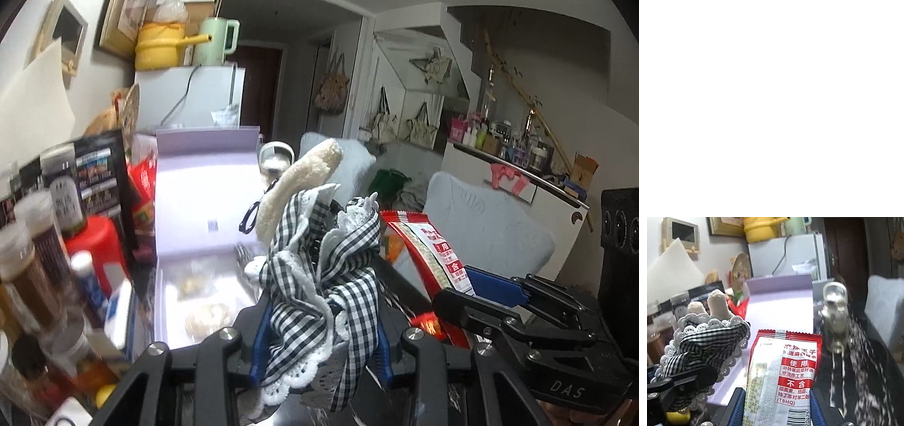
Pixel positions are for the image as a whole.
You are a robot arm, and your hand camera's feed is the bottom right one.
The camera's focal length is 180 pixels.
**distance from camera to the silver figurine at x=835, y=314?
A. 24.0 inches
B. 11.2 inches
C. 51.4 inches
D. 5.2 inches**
A

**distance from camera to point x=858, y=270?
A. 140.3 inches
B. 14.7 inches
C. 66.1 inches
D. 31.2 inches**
A

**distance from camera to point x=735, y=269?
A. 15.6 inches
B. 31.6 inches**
B

